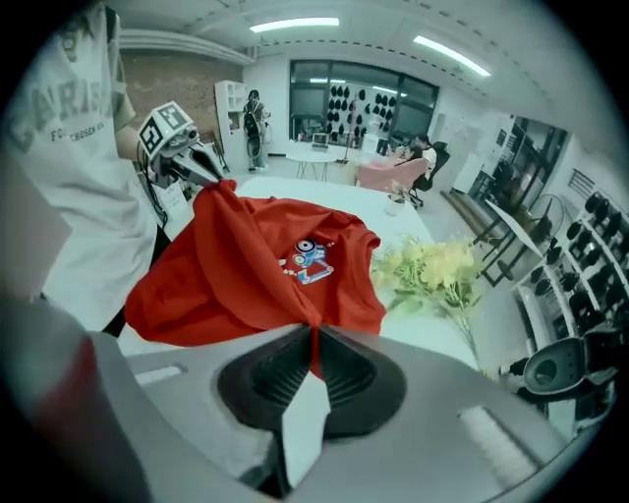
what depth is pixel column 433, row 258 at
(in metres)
0.205 metres, roughly.
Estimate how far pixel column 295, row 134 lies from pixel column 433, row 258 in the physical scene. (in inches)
The distance is about 172.3 inches.
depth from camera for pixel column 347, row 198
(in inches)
It's roughly 17.6 inches from the lens.
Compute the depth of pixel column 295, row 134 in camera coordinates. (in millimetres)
The camera is 3243 millimetres from pixel column 295, row 134.
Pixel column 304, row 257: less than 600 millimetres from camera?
Yes.
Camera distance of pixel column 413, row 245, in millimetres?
Approximately 262 millimetres.
